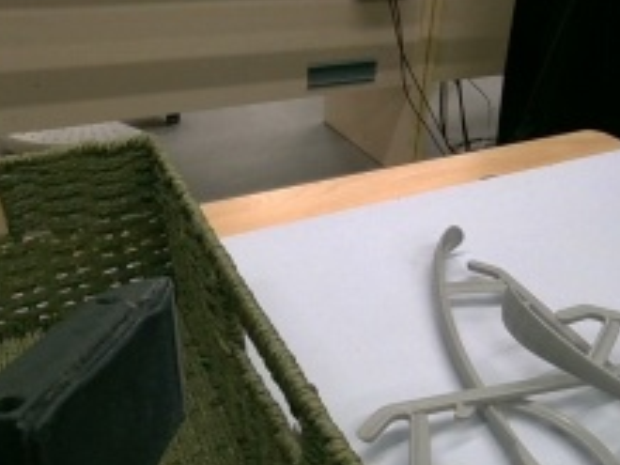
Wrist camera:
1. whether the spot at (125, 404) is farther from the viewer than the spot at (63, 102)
Nope
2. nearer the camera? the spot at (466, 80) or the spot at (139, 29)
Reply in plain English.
Of the spot at (466, 80) and the spot at (139, 29), the lower depth value goes to the spot at (139, 29).
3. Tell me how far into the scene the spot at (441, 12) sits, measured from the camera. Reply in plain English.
The spot at (441, 12) lies at roughly 176 cm from the camera.
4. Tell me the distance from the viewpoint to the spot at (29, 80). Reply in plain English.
From where the picture was taken, the spot at (29, 80) is about 137 cm away.
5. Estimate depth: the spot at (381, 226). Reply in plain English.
The camera depth at the spot at (381, 226) is 52 cm.
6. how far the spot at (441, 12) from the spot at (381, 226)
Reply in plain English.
From the spot at (441, 12) to the spot at (381, 226) it is 142 cm.
